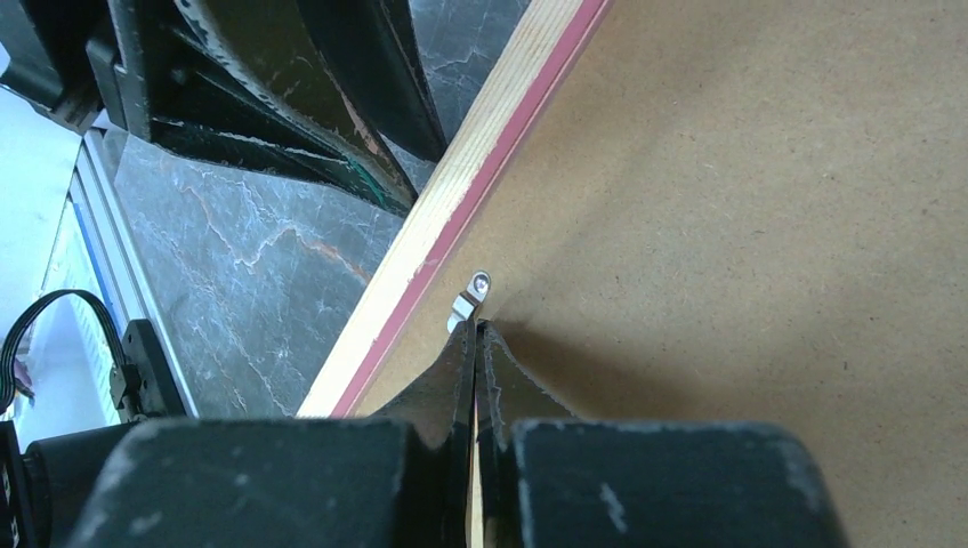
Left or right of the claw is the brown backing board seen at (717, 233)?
right
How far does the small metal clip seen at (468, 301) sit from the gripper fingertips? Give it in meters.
0.012
